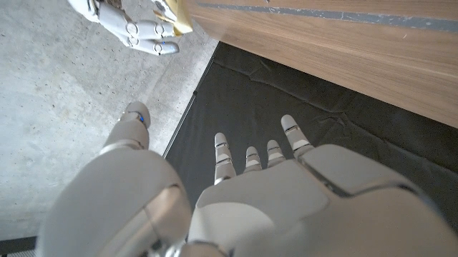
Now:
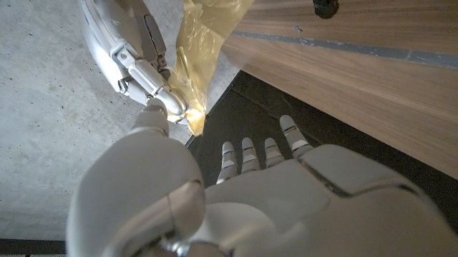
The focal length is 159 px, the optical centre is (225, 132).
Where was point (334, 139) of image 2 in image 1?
[306, 91]
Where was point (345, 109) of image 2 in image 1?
[311, 63]
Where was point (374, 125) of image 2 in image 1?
[333, 72]
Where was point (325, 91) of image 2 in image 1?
[294, 51]
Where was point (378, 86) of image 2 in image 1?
[329, 40]
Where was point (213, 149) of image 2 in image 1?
[206, 121]
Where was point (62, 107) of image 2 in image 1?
[53, 106]
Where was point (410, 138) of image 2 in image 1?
[356, 78]
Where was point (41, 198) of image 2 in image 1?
[54, 195]
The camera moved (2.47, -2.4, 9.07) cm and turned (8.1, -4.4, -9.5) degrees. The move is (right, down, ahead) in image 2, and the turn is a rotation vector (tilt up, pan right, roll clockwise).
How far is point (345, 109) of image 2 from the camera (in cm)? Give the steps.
Same point in image 1: (311, 63)
Lens distortion: small, but non-square pixels can throw off triangulation
Depth ~ 41.8 cm
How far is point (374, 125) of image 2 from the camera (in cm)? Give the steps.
Same point in image 1: (333, 72)
Lens distortion: small, but non-square pixels can throw off triangulation
Depth ~ 37.6 cm
